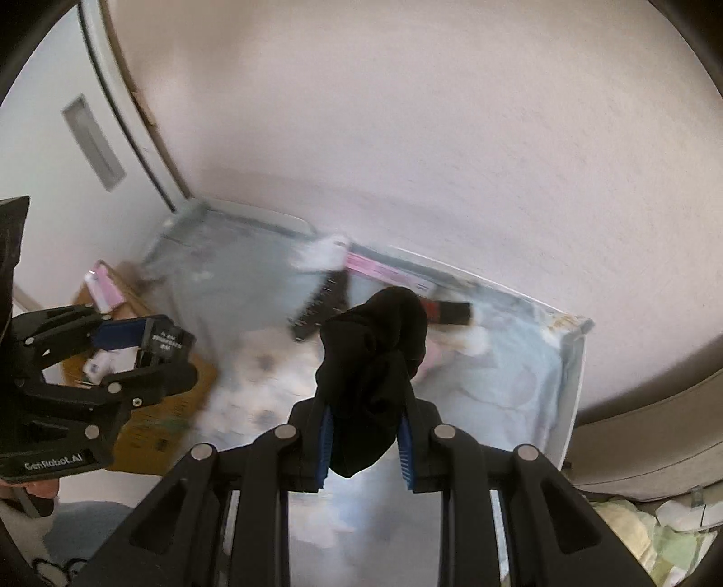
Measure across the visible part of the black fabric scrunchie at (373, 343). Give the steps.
True size ≈ 3.5 cm
Edges: (315, 376), (410, 385)
Size in the image = √((410 − 315)² + (385 − 376)²) = 95 px
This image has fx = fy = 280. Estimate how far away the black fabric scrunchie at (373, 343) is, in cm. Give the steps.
Distance from the camera = focal length × true size / size in the image = 280 × 3.5 / 95 = 10.3 cm
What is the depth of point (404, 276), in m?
0.327
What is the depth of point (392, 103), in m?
0.183
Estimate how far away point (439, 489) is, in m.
0.065
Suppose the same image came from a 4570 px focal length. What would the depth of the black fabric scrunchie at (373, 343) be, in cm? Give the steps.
Distance from the camera = focal length × true size / size in the image = 4570 × 3.5 / 95 = 168.4 cm
